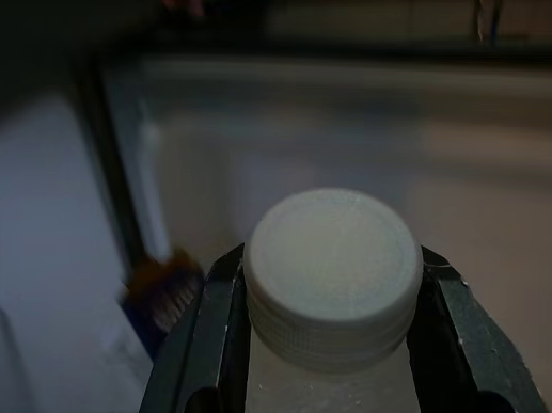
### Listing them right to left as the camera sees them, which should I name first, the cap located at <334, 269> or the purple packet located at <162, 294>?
The cap.

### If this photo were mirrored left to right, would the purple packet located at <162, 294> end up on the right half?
Yes.

